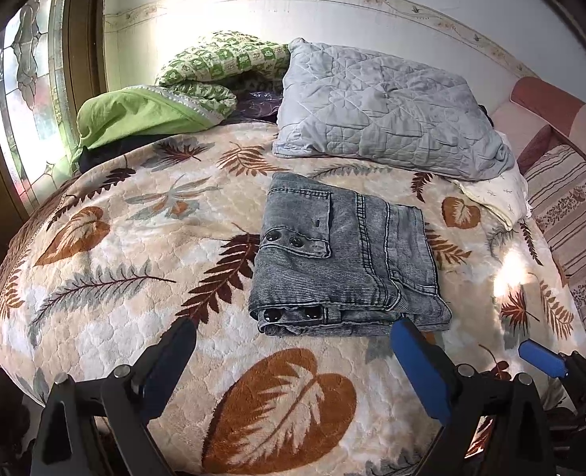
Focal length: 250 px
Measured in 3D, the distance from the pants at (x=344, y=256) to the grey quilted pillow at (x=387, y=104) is 43.7cm.
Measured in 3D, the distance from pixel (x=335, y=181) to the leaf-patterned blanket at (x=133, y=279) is 38.5cm.
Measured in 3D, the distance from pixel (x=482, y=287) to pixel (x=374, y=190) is 27.1cm.
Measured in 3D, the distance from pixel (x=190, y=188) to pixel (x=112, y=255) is 18.5cm.
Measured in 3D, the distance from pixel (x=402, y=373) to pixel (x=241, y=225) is 27.4cm.
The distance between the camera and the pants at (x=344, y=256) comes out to 24.4cm.
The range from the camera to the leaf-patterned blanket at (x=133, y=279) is 24.5cm.
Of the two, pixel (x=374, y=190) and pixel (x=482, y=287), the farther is pixel (x=374, y=190).
